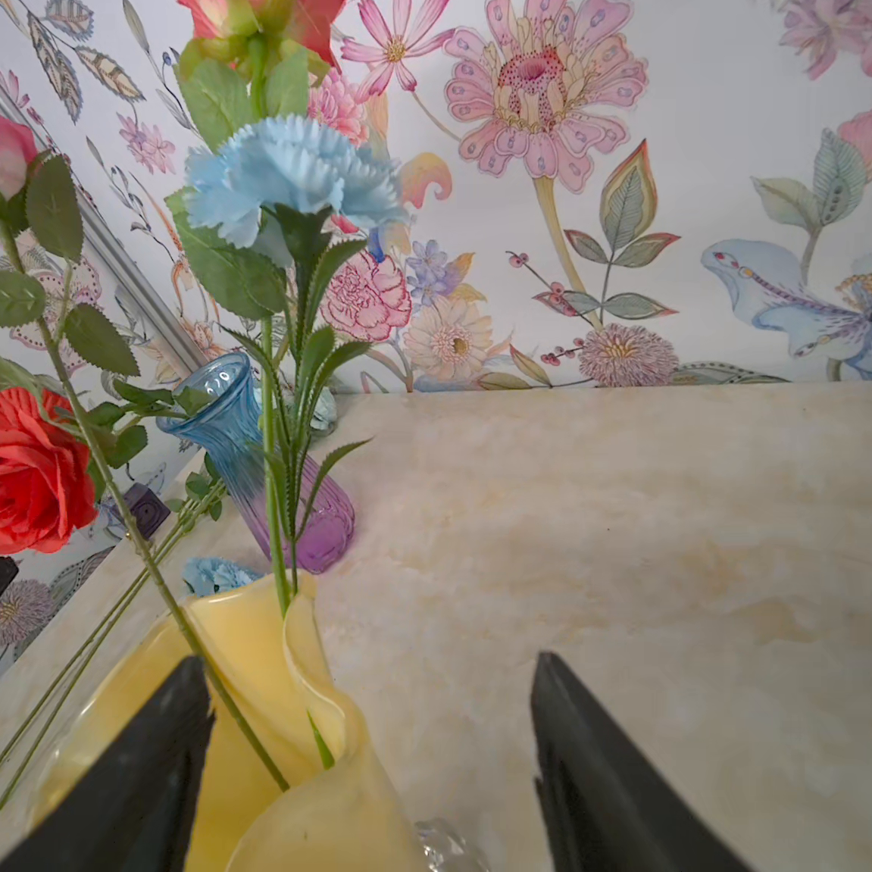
| TCP approach offset of the blue bloom seen at <286, 163> | 3.9 inches. |
| lateral and vertical fingertip move to the blue bloom seen at <286, 163> | Left 1.0 inches and up 3.1 inches. |
| TCP to the pink rose seen at <3, 141> along tool axis | 9.1 inches. |
| fingertip advance needed to reach the yellow vase | 0.8 inches. |
| the pink rose seen at <3, 141> height off gripper centerline, wrist view | Up 3.3 inches. |
| offset from gripper axis to the yellow vase | Left 0.6 inches and down 3.5 inches. |
| hand lateral shift for the pink rose seen at <3, 141> | Left 7.7 inches. |
